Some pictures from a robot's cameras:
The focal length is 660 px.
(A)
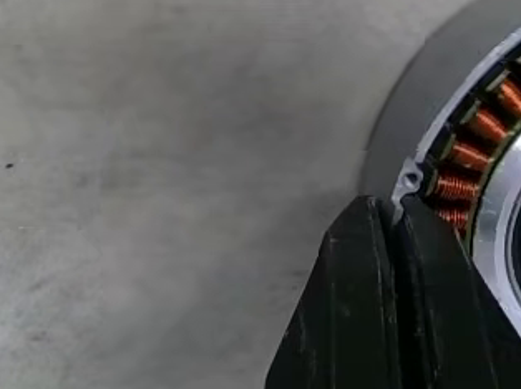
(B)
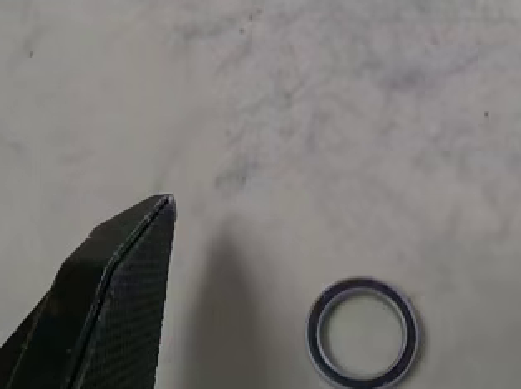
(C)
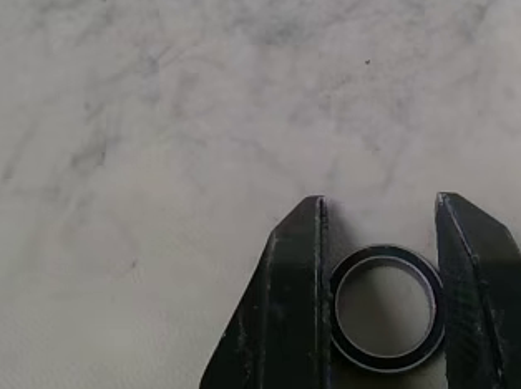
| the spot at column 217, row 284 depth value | 101 millimeters |
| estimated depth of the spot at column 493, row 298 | 74 millimeters |
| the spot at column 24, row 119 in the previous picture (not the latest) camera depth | 131 millimeters |
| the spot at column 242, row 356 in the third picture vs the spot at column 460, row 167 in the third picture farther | the spot at column 460, row 167 in the third picture |
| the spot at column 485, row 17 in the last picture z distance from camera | 117 millimeters |
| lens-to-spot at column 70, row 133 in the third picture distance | 114 millimeters |
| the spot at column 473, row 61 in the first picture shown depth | 96 millimeters |
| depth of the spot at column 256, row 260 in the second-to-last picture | 117 millimeters |
